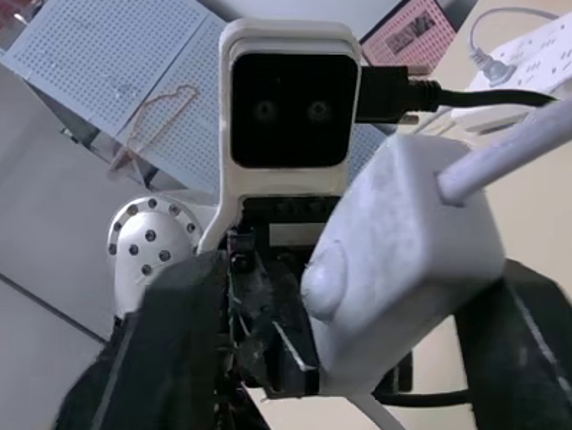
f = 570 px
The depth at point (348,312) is 8.7 centimeters.
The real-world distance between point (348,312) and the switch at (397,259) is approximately 1.5 centimeters.
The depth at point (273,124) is 18.9 centimeters.
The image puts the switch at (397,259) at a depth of 7.6 centimeters.
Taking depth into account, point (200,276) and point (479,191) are 4.0 centimeters apart.
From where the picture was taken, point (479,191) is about 7.7 centimeters away.
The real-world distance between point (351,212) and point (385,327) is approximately 1.8 centimeters.
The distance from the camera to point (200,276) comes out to 8.1 centimeters.
